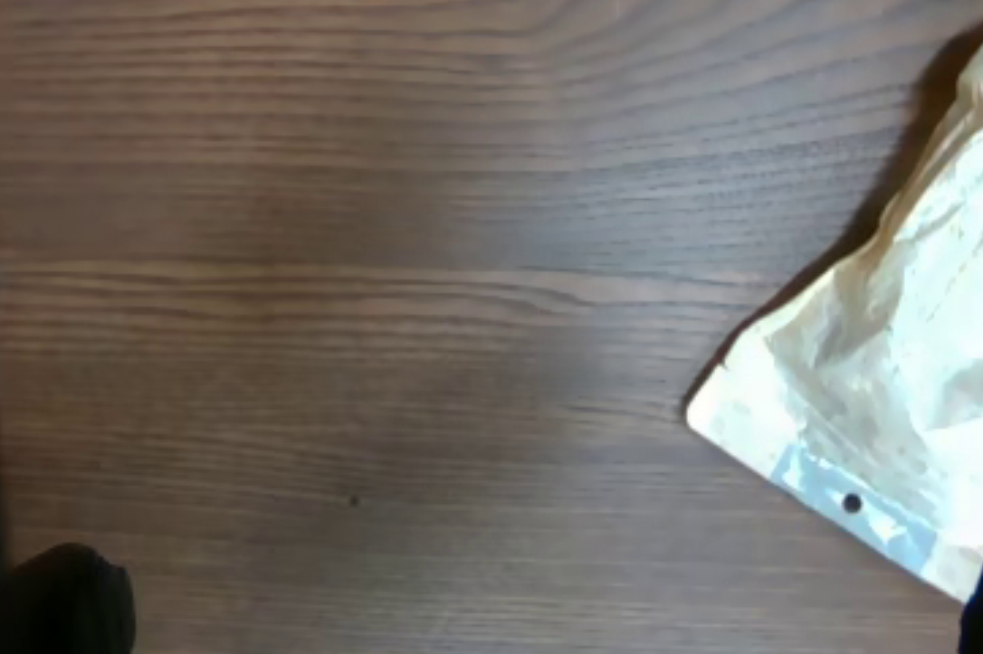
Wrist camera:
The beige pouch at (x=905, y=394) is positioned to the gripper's right.
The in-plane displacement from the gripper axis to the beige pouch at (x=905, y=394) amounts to 139 millimeters to the right and 111 millimeters down.
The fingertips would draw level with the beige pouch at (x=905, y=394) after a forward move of 209 millimeters.
